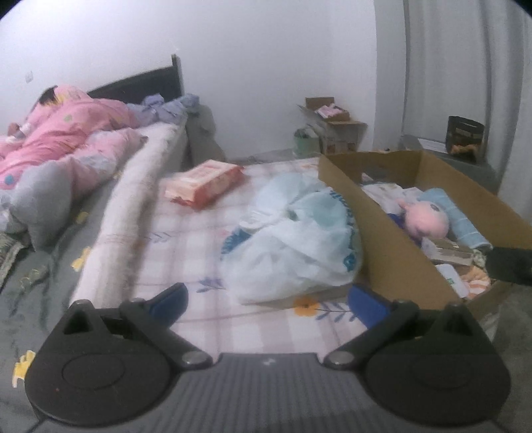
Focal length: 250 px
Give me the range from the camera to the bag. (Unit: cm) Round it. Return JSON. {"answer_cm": 30}
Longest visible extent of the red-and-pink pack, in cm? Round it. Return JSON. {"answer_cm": 20}
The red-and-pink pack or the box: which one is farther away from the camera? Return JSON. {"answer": "red-and-pink pack"}
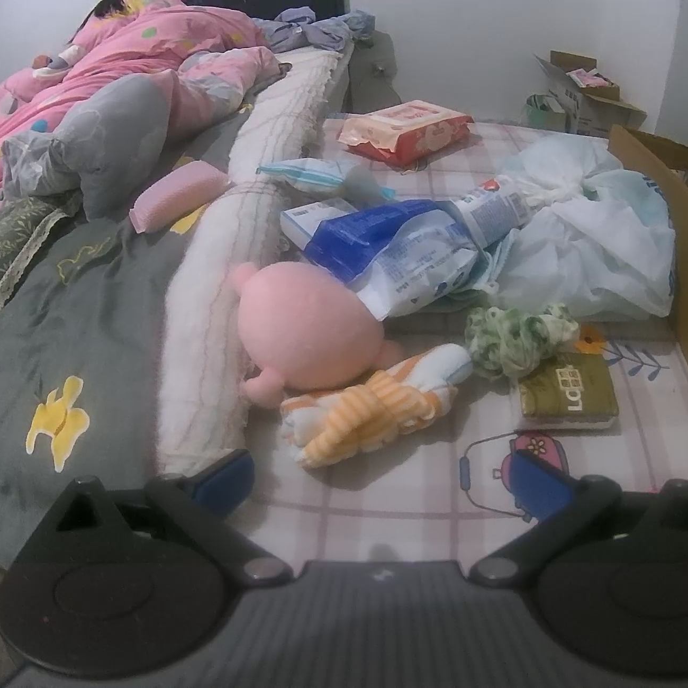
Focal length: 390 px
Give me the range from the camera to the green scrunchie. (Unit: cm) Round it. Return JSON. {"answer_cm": 24}
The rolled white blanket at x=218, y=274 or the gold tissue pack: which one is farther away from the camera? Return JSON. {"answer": "rolled white blanket"}
